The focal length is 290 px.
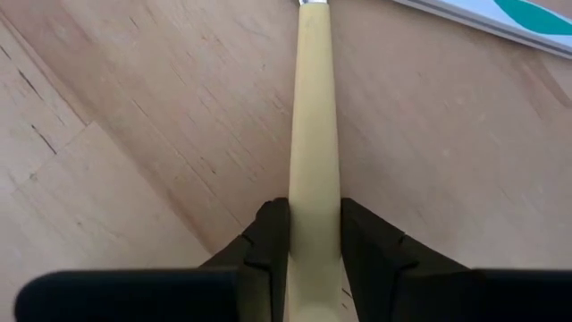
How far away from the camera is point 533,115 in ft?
0.331

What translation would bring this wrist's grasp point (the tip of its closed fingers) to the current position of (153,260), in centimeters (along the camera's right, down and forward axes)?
(-6.2, 1.8, 0.1)

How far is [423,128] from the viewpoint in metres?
0.102

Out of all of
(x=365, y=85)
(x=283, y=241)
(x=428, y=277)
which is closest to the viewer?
(x=428, y=277)

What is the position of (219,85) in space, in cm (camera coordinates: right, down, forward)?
(-2.4, -2.8, 10.2)

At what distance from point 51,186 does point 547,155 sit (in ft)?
0.598

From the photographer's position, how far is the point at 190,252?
11.0 cm

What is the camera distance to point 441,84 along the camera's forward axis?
0.329 ft

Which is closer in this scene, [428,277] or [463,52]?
[428,277]

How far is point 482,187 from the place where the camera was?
0.104 m

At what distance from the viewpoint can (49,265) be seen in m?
0.111

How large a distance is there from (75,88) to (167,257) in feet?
0.230

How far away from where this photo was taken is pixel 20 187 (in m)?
0.108

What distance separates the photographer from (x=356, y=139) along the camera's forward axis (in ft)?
0.338

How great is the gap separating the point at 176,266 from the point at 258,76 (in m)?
0.078

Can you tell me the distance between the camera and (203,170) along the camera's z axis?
10.6cm

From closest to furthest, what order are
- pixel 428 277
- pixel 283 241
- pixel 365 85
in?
1. pixel 428 277
2. pixel 283 241
3. pixel 365 85

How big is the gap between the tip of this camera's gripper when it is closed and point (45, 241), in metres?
0.104

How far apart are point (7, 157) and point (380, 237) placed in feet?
0.438

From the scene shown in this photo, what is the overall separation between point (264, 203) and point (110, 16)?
0.085 metres

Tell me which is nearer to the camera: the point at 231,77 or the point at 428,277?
the point at 428,277

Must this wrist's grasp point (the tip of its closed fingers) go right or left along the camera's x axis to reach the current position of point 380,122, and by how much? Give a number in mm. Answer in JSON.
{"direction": "right", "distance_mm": 22}

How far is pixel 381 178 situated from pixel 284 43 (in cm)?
5.9

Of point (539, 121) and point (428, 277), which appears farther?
point (539, 121)

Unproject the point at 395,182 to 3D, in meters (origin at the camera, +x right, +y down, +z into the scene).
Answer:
(0.039, 0.007, 0.105)

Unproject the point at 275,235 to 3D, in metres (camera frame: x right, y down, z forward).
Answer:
(-0.003, 0.018, 0.074)

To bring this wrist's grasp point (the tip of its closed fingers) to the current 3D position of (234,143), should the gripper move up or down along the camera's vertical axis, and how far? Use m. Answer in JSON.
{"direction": "up", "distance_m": 0.026}
